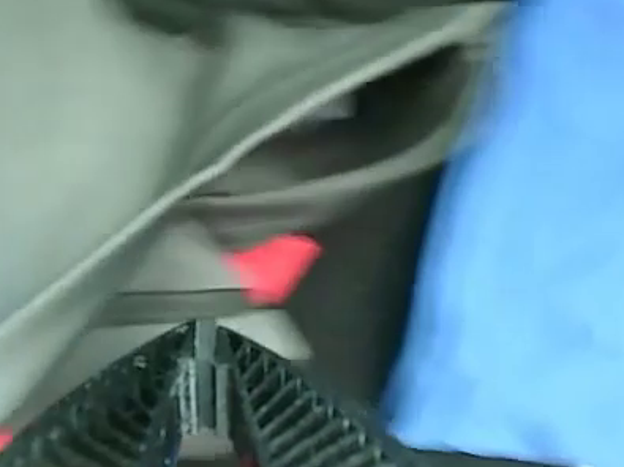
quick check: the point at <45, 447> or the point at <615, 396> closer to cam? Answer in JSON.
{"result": "point at <45, 447>"}
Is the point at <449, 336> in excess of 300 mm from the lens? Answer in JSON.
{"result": false}
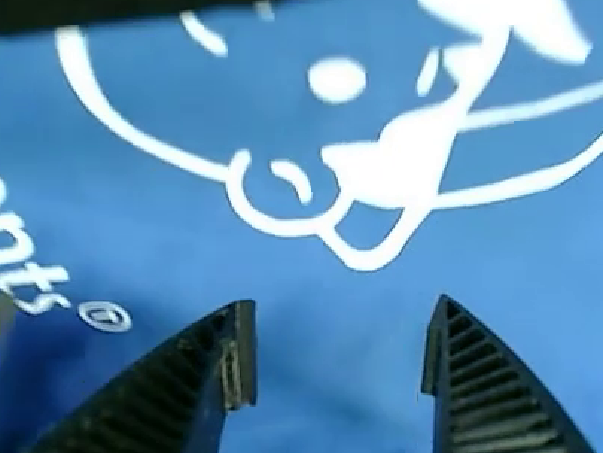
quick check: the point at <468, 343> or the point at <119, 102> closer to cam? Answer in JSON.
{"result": "point at <468, 343>"}
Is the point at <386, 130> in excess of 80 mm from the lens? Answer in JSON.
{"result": true}
